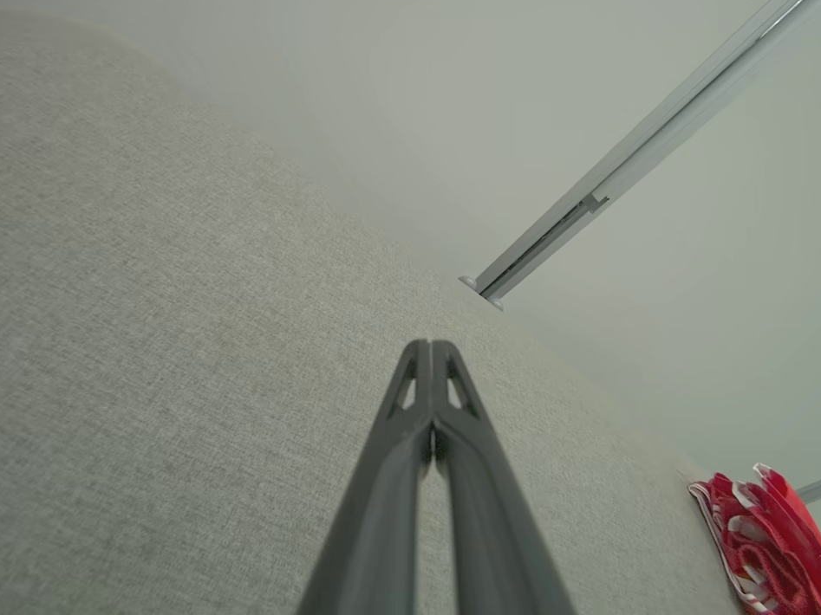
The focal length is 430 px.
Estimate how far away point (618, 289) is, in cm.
80.0
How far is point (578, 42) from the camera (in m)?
0.581
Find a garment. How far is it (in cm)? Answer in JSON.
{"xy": [779, 550], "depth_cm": 38.3}
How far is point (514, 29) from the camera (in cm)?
57.8
